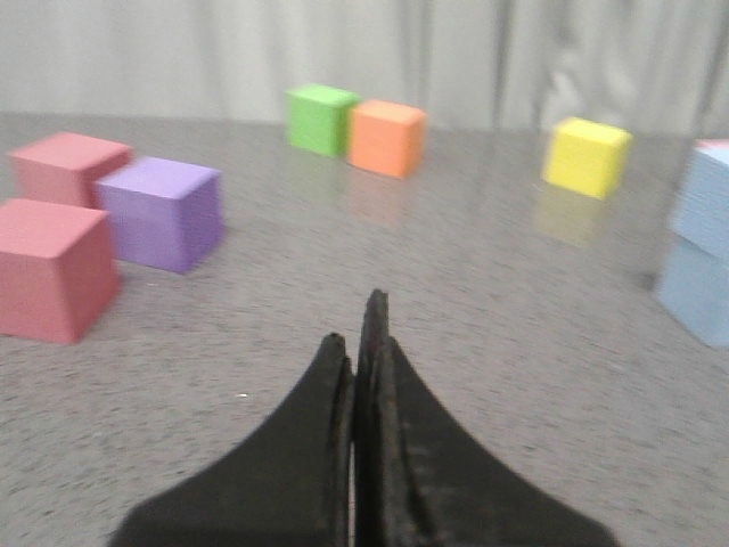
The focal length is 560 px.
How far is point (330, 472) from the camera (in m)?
0.07
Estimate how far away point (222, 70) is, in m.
0.70
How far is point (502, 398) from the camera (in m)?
0.32
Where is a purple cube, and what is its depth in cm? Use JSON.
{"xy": [161, 202], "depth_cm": 38.4}
